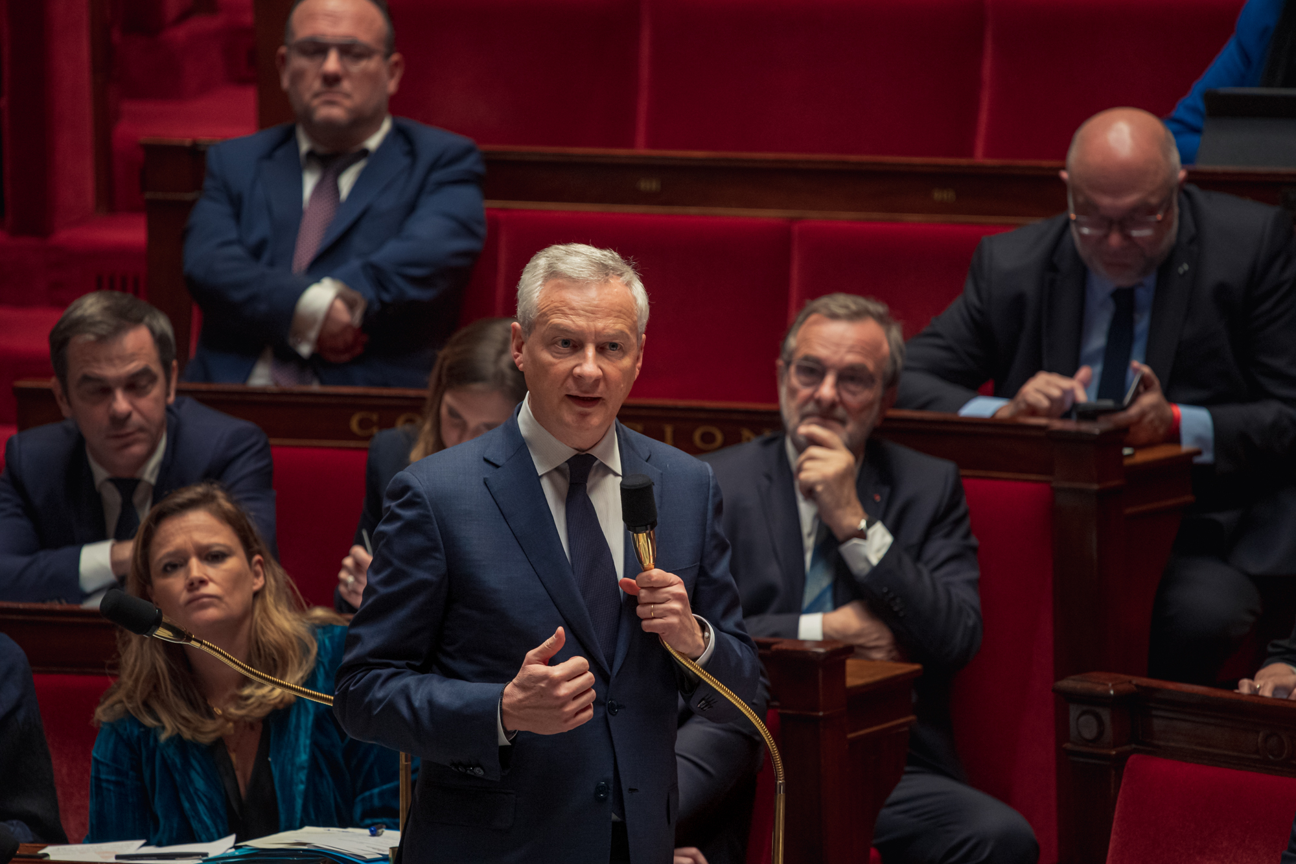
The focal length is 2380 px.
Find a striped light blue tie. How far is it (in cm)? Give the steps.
Location: (819, 573)
Endpoints: (814, 611), (825, 525)
Span in pixels = √((825 - 814)² + (611 - 525)²) = 87 px
True span ≈ 13.2 cm
Distance = focal length · true span / span in pixels = 2380 · 13.2 / 87 = 361.1 cm
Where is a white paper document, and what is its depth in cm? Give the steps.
Location: (332, 840)
Endpoints: (240, 843), (399, 842)
Span in pixels = √((399 - 240)² + (843 - 842)²) = 159 px
True span ≈ 19.4 cm
Distance = focal length · true span / span in pixels = 2380 · 19.4 / 159 = 290.4 cm
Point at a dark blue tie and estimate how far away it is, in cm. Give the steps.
Location: (592, 559)
Endpoints: (574, 455), (610, 665)
Span in pixels = √((610 - 574)² + (665 - 455)²) = 213 px
True span ≈ 23.1 cm
Distance = focal length · true span / span in pixels = 2380 · 23.1 / 213 = 258.1 cm
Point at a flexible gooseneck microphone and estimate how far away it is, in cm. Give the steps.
Location: (176, 634)
Endpoints: (106, 593), (409, 774)
Span in pixels = √((409 - 106)² + (774 - 593)²) = 353 px
True span ≈ 38.2 cm
Distance = focal length · true span / span in pixels = 2380 · 38.2 / 353 = 257.6 cm
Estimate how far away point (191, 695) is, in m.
3.288
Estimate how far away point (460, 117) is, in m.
5.271
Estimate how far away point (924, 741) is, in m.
3.539
